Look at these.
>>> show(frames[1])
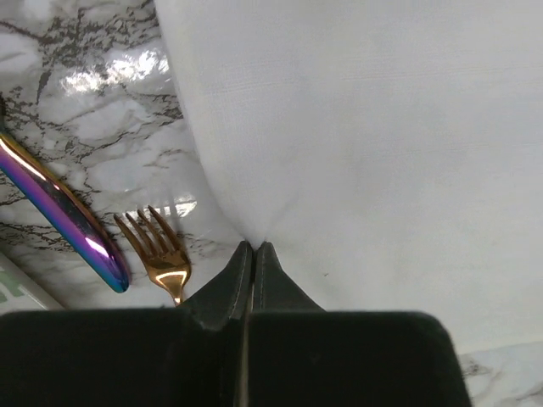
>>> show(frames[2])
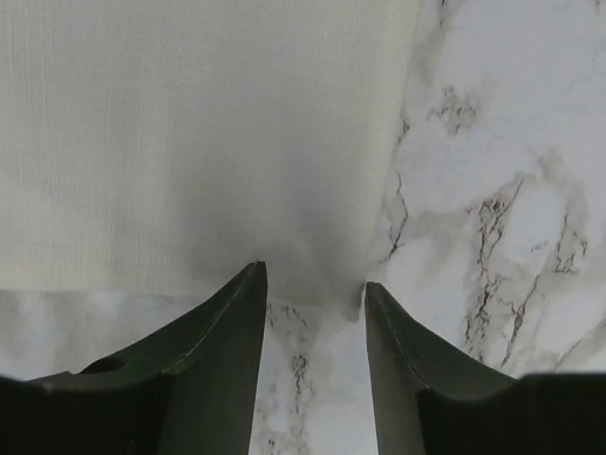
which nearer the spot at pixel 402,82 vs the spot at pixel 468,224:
the spot at pixel 402,82
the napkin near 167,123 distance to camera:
0.14 meters
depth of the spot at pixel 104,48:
0.13 meters
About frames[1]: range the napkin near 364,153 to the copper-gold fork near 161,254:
0.12 meters
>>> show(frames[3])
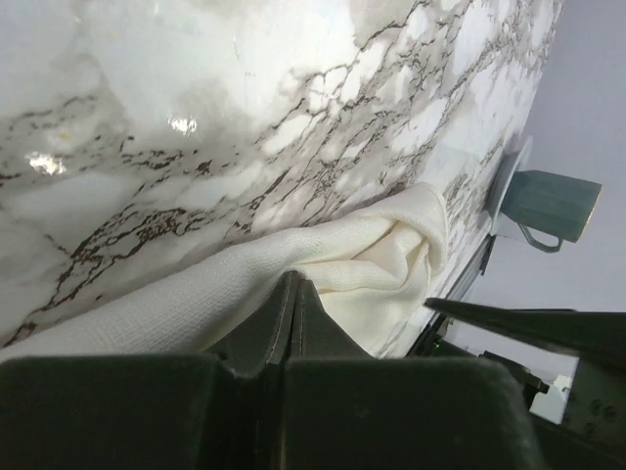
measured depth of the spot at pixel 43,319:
0.08 meters
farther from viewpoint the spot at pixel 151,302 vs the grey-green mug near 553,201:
the grey-green mug near 553,201
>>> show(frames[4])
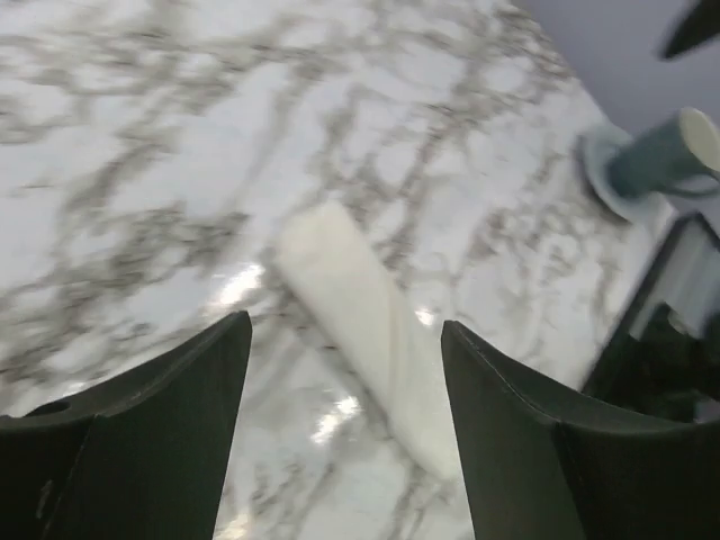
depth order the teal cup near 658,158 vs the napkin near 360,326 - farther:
the teal cup
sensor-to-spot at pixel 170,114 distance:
0.37 meters
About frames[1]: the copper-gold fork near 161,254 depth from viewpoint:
0.17 meters
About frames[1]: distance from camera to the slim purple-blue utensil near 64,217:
0.16 meters
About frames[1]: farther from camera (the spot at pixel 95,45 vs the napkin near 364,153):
the napkin near 364,153
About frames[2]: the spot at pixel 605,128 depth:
0.16 meters
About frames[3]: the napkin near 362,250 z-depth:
0.18 meters
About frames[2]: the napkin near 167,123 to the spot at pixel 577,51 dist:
0.13 meters
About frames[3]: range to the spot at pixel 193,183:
0.10 meters
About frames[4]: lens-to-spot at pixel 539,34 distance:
0.63 meters
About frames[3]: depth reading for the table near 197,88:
0.09 meters
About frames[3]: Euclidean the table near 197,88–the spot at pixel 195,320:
0.06 meters
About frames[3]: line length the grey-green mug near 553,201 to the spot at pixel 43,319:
0.56 meters
